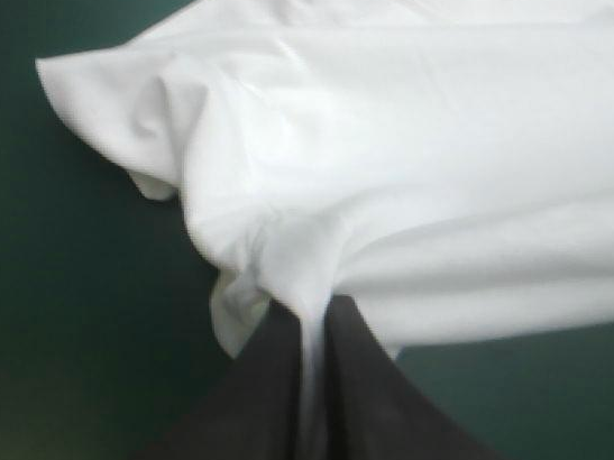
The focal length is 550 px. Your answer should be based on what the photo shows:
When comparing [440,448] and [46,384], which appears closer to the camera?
[440,448]

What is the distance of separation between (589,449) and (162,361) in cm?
20.0

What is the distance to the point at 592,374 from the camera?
27.0 centimetres

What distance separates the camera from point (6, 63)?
270 mm

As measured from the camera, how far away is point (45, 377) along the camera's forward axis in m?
0.253

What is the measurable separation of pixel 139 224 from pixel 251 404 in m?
0.202

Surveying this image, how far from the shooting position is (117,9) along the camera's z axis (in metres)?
0.280

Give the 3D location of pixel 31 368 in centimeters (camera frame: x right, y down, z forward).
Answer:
(-12.1, 6.1, 25.3)

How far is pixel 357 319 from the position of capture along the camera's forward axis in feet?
0.343

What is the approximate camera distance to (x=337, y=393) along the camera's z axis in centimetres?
8.8

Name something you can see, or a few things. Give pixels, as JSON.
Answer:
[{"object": "T-shirt", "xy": [405, 171]}]

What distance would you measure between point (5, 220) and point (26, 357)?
0.063 meters

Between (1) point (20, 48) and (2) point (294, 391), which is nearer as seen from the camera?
(2) point (294, 391)

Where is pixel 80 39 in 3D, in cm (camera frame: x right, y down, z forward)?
(-11.4, -9.6, 27.6)

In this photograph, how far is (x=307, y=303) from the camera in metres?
0.111

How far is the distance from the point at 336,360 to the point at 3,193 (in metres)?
0.227

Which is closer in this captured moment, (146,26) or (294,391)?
(294,391)

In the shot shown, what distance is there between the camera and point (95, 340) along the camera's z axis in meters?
0.257
